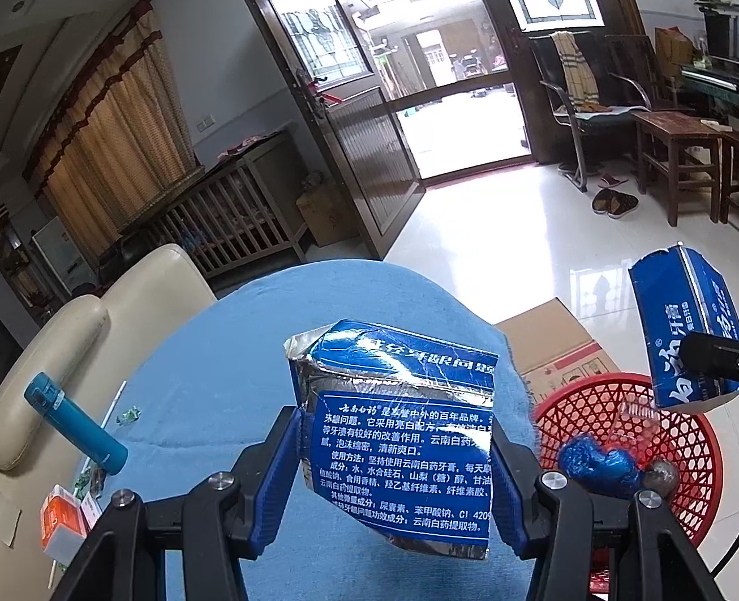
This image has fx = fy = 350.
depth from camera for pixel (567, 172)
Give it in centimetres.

I'd estimate 193.4cm.

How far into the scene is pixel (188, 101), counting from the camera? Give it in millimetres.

Looks like 2181mm.

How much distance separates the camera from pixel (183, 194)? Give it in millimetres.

Estimated at 1983mm.

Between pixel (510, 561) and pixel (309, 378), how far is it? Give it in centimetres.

Best guess: 23.9cm.

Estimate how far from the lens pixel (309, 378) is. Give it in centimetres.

Looks like 11.7cm.

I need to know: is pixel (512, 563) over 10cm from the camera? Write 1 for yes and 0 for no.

1

